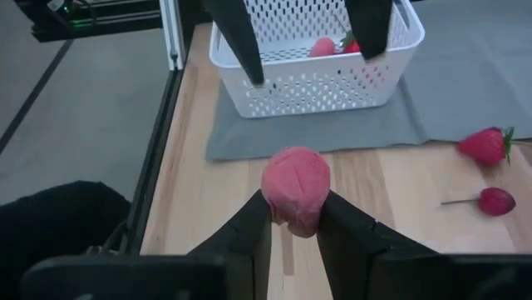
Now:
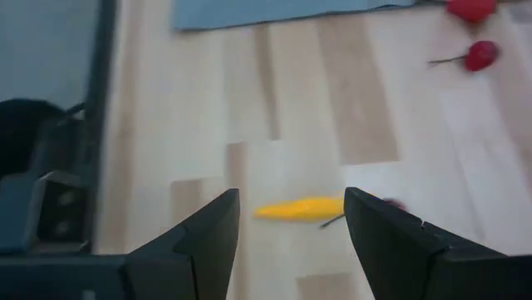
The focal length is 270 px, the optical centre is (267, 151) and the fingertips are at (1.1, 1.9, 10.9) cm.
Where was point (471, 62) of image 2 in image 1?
[485, 208]
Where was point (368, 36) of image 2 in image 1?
[380, 170]
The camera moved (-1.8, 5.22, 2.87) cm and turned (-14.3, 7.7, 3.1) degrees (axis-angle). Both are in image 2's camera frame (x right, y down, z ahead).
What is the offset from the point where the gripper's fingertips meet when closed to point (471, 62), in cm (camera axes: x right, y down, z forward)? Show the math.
Same point in image 1: (485, 208)
Lens distortion: small
With the camera's turn undone = (485, 208) rotated by (14.3, -7.7, -3.1) degrees = (429, 128)
Parallax in y = 128 - 62 = 66 px
Pixels from centre = 128 - 151 = -23 px
Depth = (focal length × move down - pixels from centre × move ahead) / parallax = (270 × 5.22 - (-23) × 2.87) / 66 = (1409.4 - (-66.01)) / 66 = 1475.41 / 66 = 22.4 cm
Right of the camera ≈ 17.2 cm
Down from the camera ≈ -7.5 cm
Offset = (right, down, depth) - fingertips = (17.2, -7.5, 22.4) - (1.1, 1.9, 10.9) = (16.1, -9.4, 11.5) cm
Between the fingers? no
